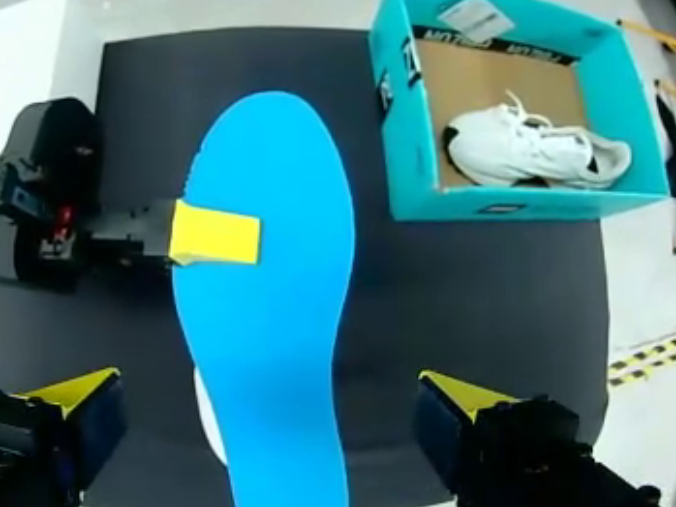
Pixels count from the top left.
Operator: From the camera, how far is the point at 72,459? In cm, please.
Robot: roughly 6.7cm
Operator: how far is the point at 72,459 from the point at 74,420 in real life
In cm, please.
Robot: roughly 0.9cm
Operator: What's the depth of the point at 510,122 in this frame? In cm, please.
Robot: roughly 49.2cm
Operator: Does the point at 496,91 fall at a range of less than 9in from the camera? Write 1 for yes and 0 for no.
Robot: 0
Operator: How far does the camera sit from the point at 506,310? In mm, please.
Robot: roughly 548mm
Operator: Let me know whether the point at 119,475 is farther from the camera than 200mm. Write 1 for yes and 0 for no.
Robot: 1
